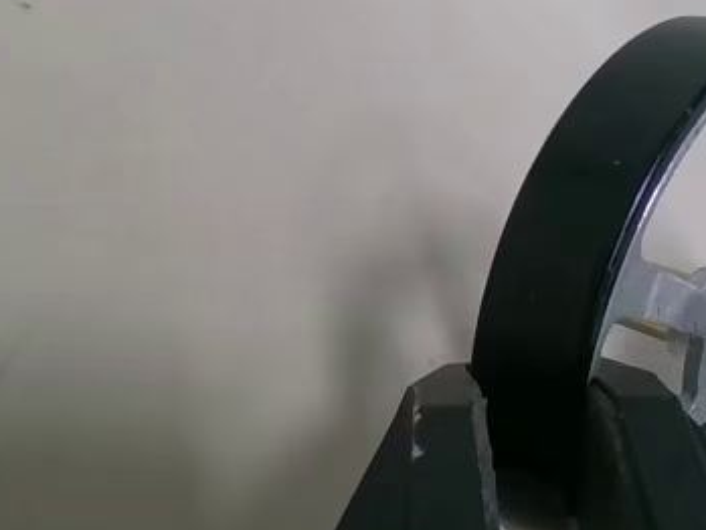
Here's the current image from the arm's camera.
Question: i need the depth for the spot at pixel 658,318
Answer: ~4.2 inches

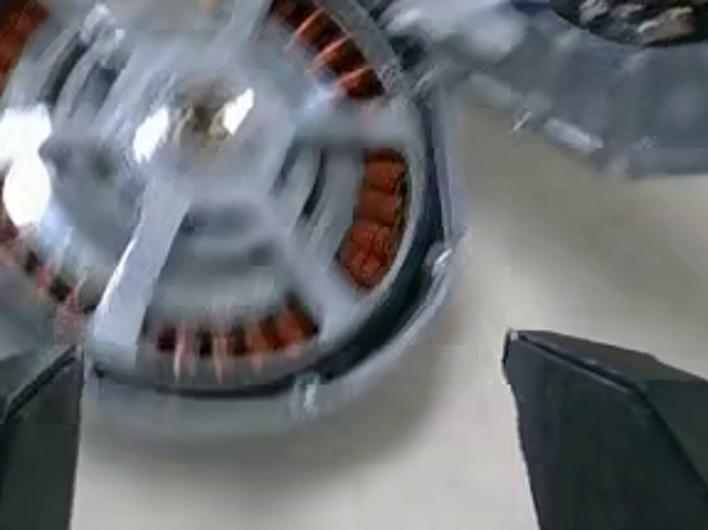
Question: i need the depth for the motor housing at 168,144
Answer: ~6.0 inches

